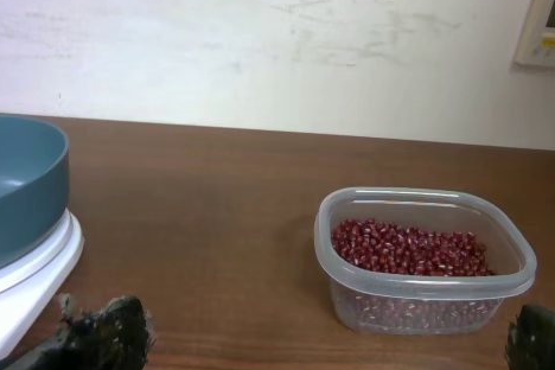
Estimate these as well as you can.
**Question:** Does the white scale at (2,299) lie left or right of the jaws?
A) left
B) right
**Answer:** A)

**Question:** How far in the gripper's pointing direction does the white scale at (2,299) lie beyond the fingertips?
A) 0.461 m
B) 0.131 m
C) 0.070 m
D) 0.246 m
**Answer:** B)

**Question:** How far to the side of the end effector does the bowl at (11,147) lie?
A) 0.284 m right
B) 0.284 m left
**Answer:** B)

**Question:** Tell me how much farther the gripper must advance to line up with the bowl at (11,147).
A) 0.241 m
B) 0.872 m
C) 0.369 m
D) 0.568 m
**Answer:** A)

